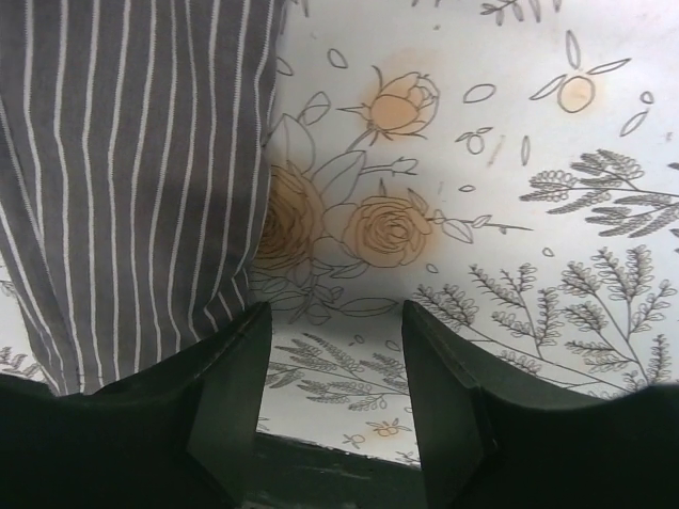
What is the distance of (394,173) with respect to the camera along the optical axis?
0.416 ft

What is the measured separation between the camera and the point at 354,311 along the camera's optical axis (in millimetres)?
153

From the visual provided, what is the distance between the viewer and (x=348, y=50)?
11.1 centimetres

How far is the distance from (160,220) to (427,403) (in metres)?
0.093

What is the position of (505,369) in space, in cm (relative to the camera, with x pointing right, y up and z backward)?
(3.4, -2.4, -8.6)

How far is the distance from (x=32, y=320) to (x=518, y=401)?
171 mm

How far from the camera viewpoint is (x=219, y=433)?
3.36 inches

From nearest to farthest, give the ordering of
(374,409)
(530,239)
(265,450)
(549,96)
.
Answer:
1. (549,96)
2. (530,239)
3. (374,409)
4. (265,450)

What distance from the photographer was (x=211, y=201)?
0.416 feet

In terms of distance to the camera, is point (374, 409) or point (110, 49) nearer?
point (110, 49)

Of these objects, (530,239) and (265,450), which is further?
(265,450)

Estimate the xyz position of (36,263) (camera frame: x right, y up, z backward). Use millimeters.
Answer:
(-100, -3, -137)

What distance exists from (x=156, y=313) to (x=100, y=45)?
82 mm

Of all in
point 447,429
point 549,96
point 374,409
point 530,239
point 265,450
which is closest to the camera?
point 447,429

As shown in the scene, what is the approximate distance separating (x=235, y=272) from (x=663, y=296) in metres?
0.146

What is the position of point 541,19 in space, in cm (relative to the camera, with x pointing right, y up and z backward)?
(5.1, 5.9, -10.4)

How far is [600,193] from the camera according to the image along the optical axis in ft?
0.409

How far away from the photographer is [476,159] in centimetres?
12.3

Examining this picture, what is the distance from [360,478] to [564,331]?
4.78 inches

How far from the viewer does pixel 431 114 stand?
0.386 feet

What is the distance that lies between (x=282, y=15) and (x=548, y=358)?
0.481 feet

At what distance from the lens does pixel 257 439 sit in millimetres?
195
